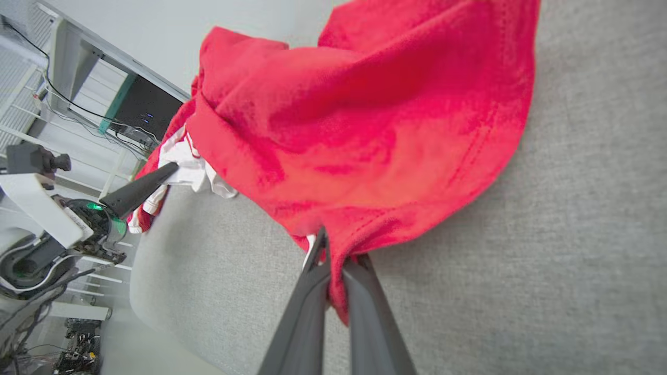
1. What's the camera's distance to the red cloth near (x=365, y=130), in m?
0.146 metres from the camera.
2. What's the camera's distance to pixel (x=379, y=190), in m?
0.134 metres from the camera.
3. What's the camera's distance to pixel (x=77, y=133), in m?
2.067 metres from the camera.
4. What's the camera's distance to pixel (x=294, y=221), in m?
0.157 metres from the camera.
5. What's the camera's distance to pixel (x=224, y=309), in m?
0.225 metres from the camera.
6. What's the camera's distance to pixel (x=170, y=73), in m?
0.941 metres from the camera.
